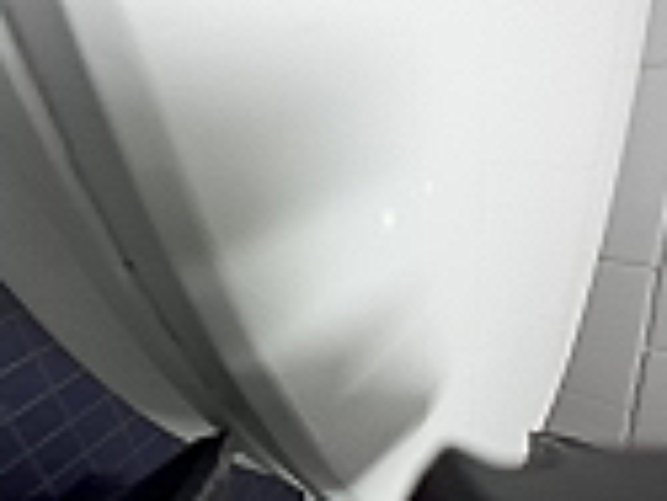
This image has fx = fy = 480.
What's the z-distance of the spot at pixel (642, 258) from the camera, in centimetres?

40.8 cm

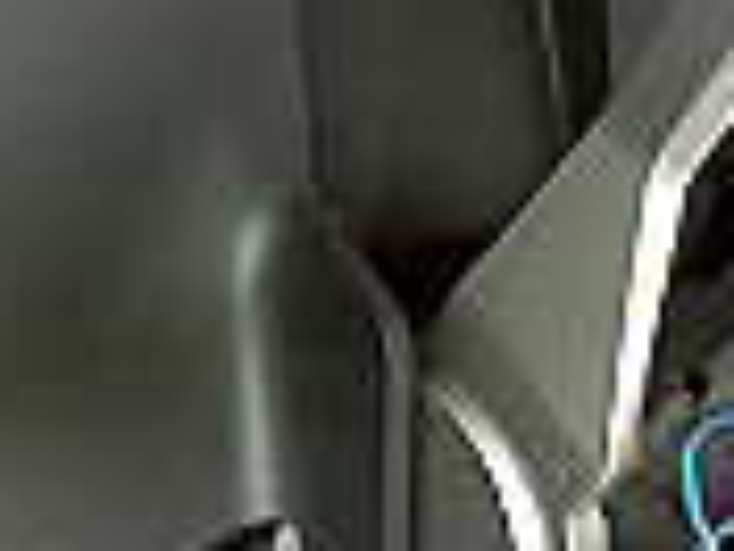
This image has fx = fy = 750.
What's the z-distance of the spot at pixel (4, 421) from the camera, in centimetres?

21.3 cm

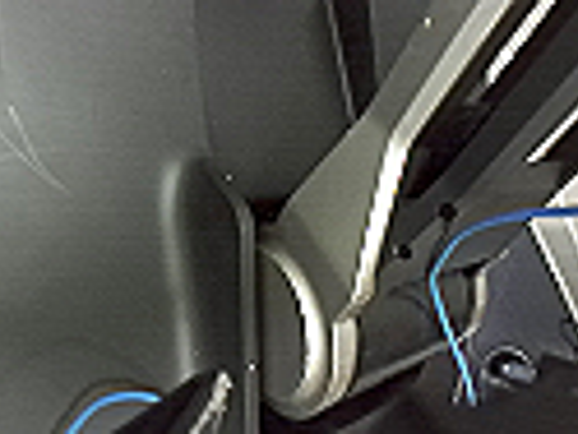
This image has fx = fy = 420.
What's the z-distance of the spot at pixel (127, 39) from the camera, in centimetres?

26.9 cm

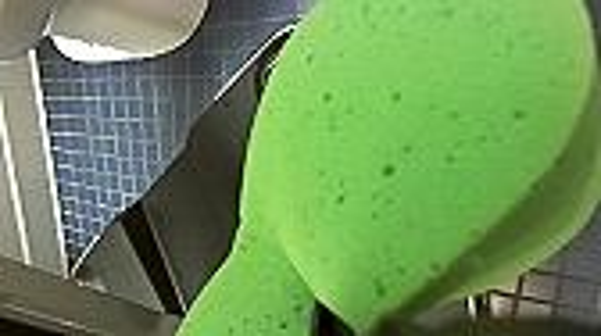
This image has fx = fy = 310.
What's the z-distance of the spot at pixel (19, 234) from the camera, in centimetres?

96.3 cm

